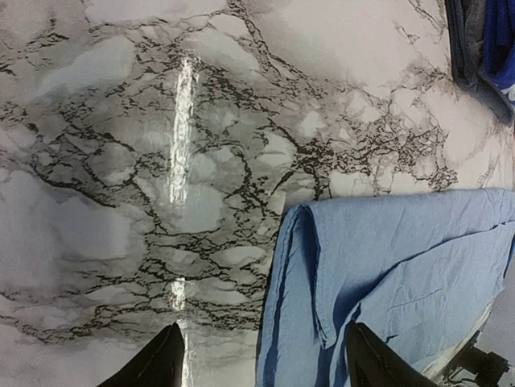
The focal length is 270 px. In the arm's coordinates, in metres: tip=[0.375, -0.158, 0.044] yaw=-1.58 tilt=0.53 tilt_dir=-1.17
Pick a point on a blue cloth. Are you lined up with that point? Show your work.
Blue cloth: pixel (410, 266)
Spot straight below the gripper: (226, 293)
Gap right in the image ≈ 0.150 m
Gap up in the image ≈ -0.027 m (as if seen from straight overhead; perspective puts the point's pixel above the landing spot)
Image right, in the arm's axes = (cos(yaw), sin(yaw)) = (cos(-1.58), sin(-1.58)) = (-0.009, -1.000)
Image up, in the arm's axes = (-sin(yaw), cos(yaw)) = (1.000, -0.009)
Move = gap right · image right + gap up · image up = 0.150 · (-0.009, -1.000) + (-0.027) · (1.000, -0.009) = (-0.028, -0.150) m
Target = tip + move = (0.375, -0.158) + (-0.028, -0.150) = (0.347, -0.308) m
Length of the move = √((-0.028)² + (-0.150)²) = 0.153 m
Lined up (within 0.02 m)? 0.153 ≥ 0.02, so no
